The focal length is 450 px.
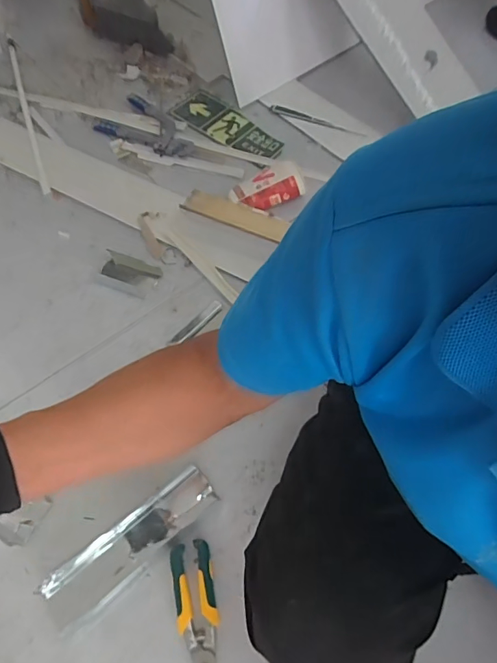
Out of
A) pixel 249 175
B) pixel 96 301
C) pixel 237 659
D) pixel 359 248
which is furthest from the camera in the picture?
pixel 249 175

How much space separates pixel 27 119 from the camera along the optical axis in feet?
3.780

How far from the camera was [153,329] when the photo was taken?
34.11 inches

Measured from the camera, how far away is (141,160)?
107.6 centimetres

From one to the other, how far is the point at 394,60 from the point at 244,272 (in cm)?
53.1

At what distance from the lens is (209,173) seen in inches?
41.68

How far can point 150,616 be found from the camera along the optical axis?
0.643 meters

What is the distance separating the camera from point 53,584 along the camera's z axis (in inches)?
26.32

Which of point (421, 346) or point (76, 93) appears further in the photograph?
point (76, 93)

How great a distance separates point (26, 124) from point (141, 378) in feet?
3.507

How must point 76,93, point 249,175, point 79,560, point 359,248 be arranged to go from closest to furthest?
point 359,248
point 79,560
point 249,175
point 76,93

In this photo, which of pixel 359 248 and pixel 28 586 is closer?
pixel 359 248

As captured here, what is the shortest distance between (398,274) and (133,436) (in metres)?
0.250

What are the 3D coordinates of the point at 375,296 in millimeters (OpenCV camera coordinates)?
(59, -16, 210)

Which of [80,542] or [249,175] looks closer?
[80,542]

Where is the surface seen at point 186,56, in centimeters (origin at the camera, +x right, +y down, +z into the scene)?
(-16.6, -73.9, 120.7)

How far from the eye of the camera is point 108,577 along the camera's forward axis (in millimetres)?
671

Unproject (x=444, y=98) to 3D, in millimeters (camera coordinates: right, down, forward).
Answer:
(426, -506, 976)

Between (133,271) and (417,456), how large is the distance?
2.623ft

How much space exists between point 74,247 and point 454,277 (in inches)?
37.19

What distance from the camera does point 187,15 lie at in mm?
1303

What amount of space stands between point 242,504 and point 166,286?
1.502 feet

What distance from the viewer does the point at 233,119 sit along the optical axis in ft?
3.615
